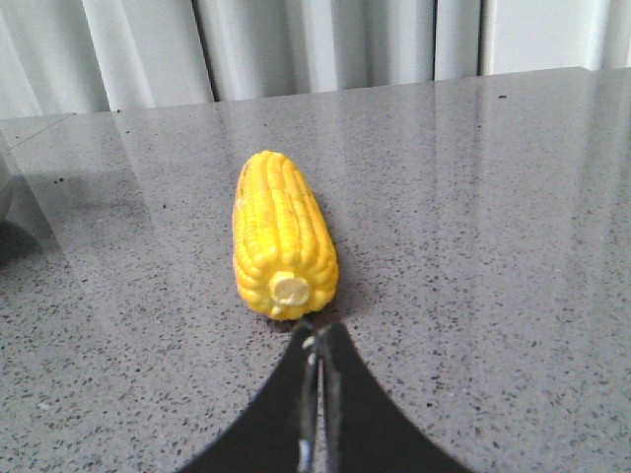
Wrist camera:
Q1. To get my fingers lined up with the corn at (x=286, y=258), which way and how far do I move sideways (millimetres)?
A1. 14 millimetres left

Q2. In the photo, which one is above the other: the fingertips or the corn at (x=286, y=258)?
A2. the corn at (x=286, y=258)

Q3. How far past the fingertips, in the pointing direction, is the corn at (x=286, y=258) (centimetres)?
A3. roughly 9.7 centimetres

